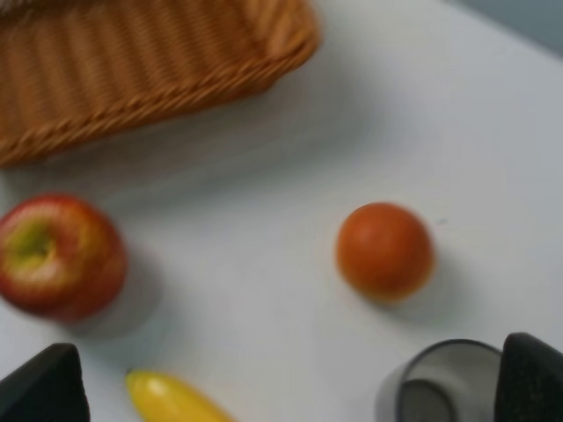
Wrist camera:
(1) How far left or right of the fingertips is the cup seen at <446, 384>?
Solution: right 10.2 cm
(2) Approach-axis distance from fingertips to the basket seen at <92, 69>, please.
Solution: 33.7 cm
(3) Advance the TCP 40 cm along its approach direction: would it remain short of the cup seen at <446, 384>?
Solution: no
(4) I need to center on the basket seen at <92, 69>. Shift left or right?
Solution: left
